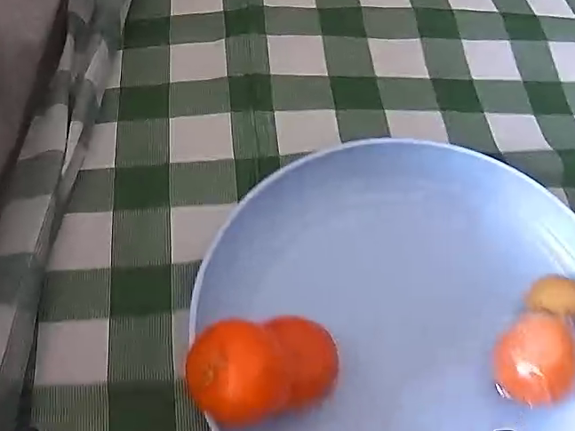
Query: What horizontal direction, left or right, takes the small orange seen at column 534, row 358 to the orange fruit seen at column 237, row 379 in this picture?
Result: left
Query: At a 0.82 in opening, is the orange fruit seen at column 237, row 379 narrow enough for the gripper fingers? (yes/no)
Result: no
